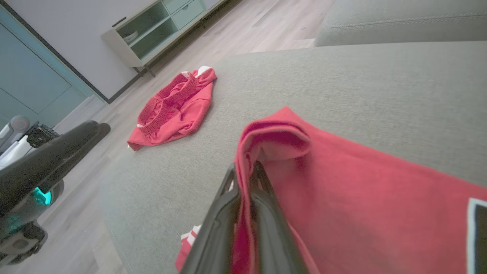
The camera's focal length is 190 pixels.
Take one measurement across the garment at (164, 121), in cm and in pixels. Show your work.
True size ≈ 23.3 cm
Opposite edges: (133, 149), (216, 77)
Apparent size = √((216 - 133)² + (149 - 77)²) = 110 px
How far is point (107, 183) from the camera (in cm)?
38.0
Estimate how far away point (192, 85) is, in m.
0.363
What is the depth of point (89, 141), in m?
0.171
